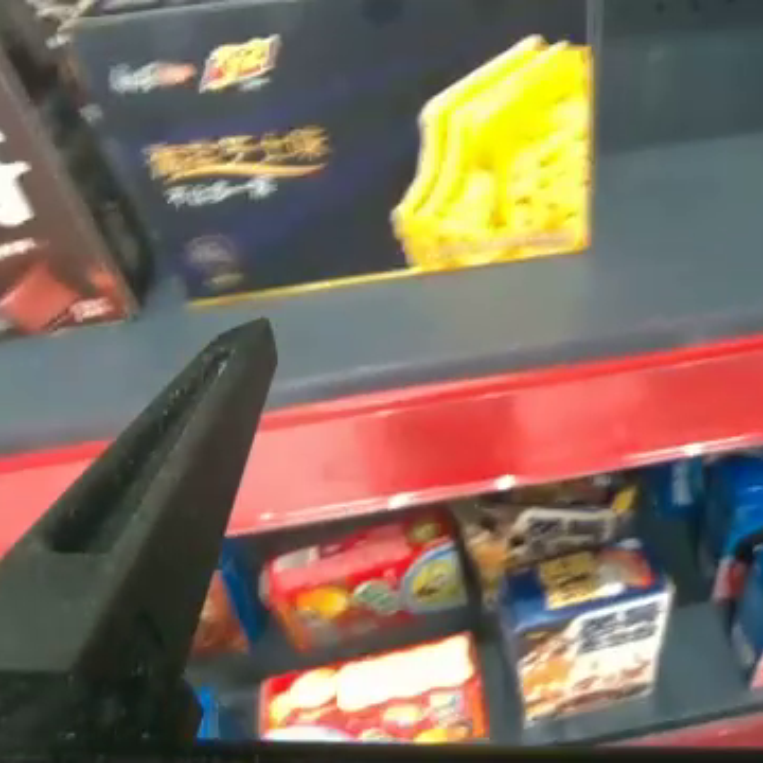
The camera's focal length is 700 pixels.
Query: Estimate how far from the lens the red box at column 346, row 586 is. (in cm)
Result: approximately 58.4 centimetres
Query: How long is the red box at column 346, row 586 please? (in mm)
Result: approximately 159 millimetres
